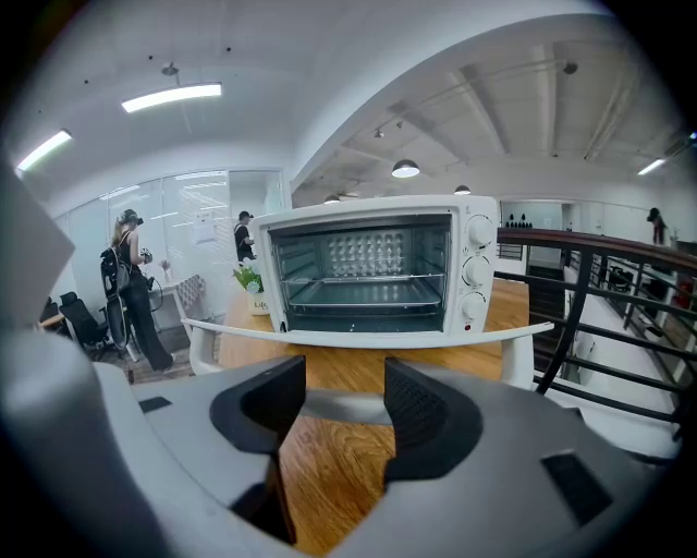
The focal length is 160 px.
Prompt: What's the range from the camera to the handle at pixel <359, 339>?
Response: The camera is 11.9 in from the handle at pixel <359, 339>.

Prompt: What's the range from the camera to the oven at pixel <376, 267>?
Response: The camera is 20.2 in from the oven at pixel <376, 267>.

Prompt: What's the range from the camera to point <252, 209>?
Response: The camera is 113.1 in from point <252, 209>.

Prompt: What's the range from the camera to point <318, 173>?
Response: The camera is 177.6 in from point <318, 173>.

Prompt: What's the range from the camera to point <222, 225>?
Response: The camera is 92.9 in from point <222, 225>.

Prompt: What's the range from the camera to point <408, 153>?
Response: The camera is 158.5 in from point <408, 153>.

